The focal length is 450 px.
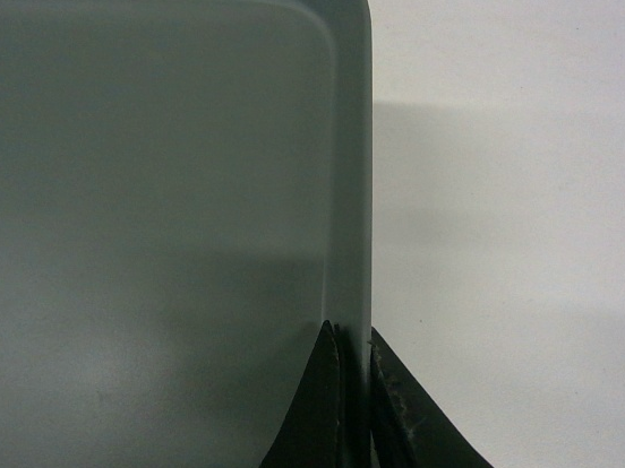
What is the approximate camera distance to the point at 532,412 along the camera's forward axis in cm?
17.0

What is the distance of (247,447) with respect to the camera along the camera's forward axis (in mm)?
99

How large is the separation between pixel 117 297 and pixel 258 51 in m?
0.086

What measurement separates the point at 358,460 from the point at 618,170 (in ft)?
0.663

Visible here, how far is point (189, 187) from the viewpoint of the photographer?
0.120 m

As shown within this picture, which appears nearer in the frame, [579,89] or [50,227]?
[50,227]

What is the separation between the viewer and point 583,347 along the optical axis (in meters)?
0.180

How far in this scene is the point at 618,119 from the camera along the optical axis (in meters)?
0.227

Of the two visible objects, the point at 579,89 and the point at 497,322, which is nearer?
the point at 497,322

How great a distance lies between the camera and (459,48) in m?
0.252

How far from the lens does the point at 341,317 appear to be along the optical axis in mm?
101

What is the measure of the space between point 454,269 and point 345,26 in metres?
0.109

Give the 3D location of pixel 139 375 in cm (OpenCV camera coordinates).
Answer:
(-3.9, 3.2, 10.2)

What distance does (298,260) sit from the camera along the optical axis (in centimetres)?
11.4

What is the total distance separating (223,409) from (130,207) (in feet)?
0.185

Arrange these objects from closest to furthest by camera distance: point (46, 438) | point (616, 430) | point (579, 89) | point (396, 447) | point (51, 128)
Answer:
point (396, 447) → point (46, 438) → point (51, 128) → point (616, 430) → point (579, 89)

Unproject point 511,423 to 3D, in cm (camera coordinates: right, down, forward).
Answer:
(7.4, 7.1, 16.9)

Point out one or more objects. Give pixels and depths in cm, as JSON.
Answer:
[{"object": "tray", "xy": [137, 207], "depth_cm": 11.7}]
